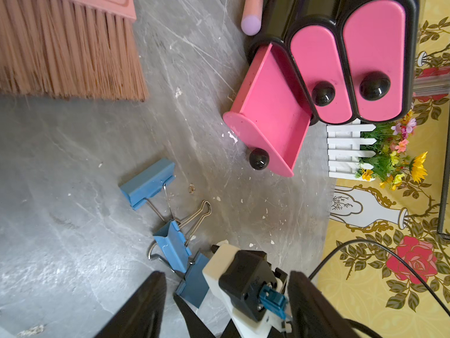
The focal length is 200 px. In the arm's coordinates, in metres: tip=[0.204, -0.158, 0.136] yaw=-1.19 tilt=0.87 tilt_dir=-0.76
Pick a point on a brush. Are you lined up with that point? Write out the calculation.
Brush: at (41, 49)
Where the gripper would land, going straight down: (121, 215)
Error right in the picture ~ -0.044 m
Error up in the picture ~ 0.119 m
Picture right, in the arm's axes = (cos(yaw), sin(yaw)) = (cos(-1.19), sin(-1.19)) = (0.372, -0.928)
Picture up, in the arm's axes = (-sin(yaw), cos(yaw)) = (0.928, 0.372)
Move = error right * picture right + error up * picture up = -0.044 * (0.372, -0.928) + 0.119 * (0.928, 0.372) = (0.094, 0.085) m
Target = tip + move = (0.204, -0.158) + (0.094, 0.085) = (0.298, -0.073) m
Distance to move = sqrt(0.094**2 + 0.085**2) = 0.127 m
Lined up (within 0.02 m)? 0.127 >= 0.02, so no
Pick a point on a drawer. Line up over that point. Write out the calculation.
Drawer: at (273, 101)
Where the gripper would land, going straight down: (121, 215)
Error right in the picture ~ 0.245 m
Error up in the picture ~ 0.126 m
Picture right, in the arm's axes = (cos(yaw), sin(yaw)) = (cos(-1.19), sin(-1.19)) = (0.372, -0.928)
Picture up, in the arm's axes = (-sin(yaw), cos(yaw)) = (0.928, 0.372)
Move = error right * picture right + error up * picture up = 0.245 * (0.372, -0.928) + 0.126 * (0.928, 0.372) = (0.208, -0.180) m
Target = tip + move = (0.204, -0.158) + (0.208, -0.180) = (0.412, -0.338) m
Distance to move = sqrt(0.208**2 + (-0.180)**2) = 0.275 m
Already lined up (within 0.02 m)? 0.275 >= 0.02, so no
